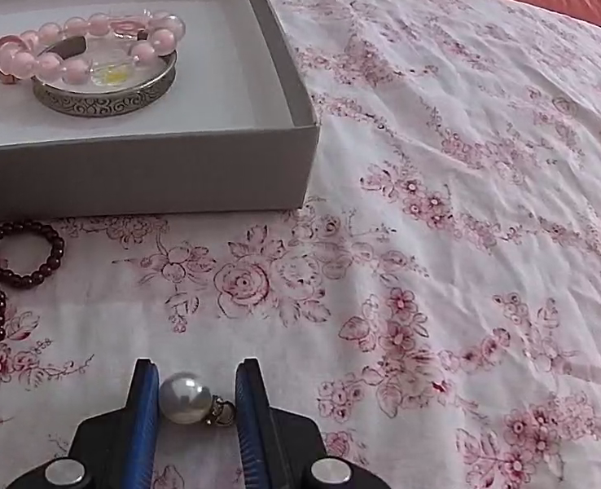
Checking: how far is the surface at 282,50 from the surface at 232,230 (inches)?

3.0 in.

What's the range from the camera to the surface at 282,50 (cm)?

18.7 cm.

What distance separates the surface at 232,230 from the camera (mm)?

164 mm.

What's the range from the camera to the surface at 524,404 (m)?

0.139 m.

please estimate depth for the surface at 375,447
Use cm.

12.4 cm.

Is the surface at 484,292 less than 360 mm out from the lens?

Yep.

